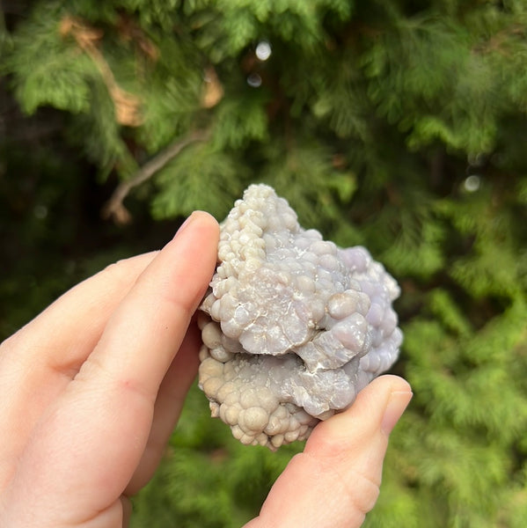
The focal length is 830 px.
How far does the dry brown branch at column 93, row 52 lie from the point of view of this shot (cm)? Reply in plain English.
That's 57.6 cm.
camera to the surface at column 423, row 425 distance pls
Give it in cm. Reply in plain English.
About 61.3 cm.
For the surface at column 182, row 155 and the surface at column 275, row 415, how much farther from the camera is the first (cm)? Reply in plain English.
My estimate is 17.1 cm.
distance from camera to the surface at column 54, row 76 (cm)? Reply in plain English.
It's about 55.7 cm away.
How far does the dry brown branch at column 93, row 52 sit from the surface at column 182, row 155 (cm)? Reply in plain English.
Straight line: 9.3 cm.
